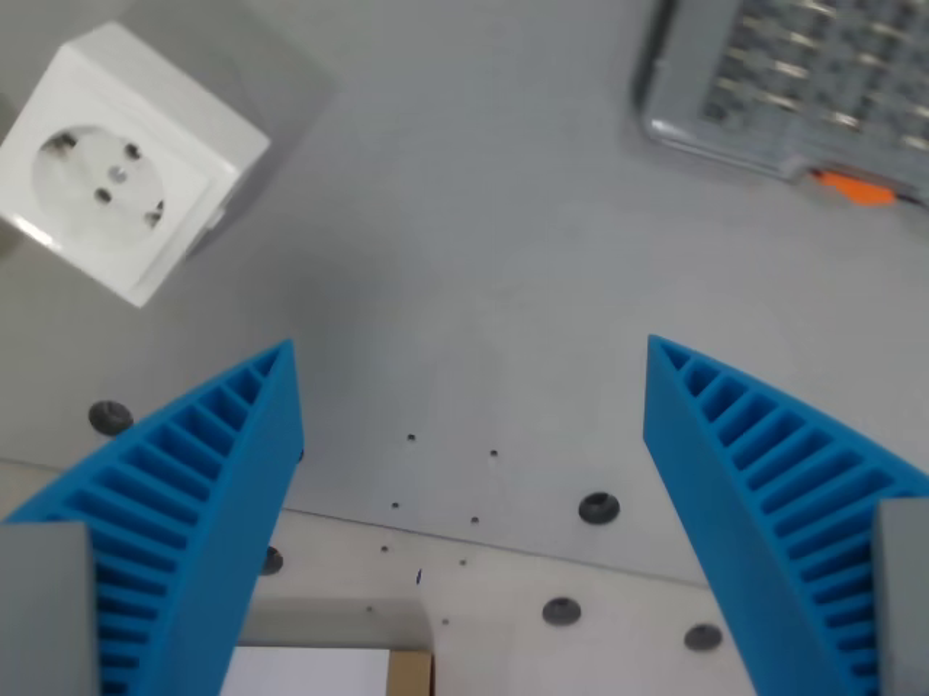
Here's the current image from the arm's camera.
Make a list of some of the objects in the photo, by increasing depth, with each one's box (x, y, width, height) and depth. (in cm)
- white power socket: [0, 23, 269, 283]; 28.4 cm
- gray plastic bit case: [643, 0, 286, 202]; 29.4 cm

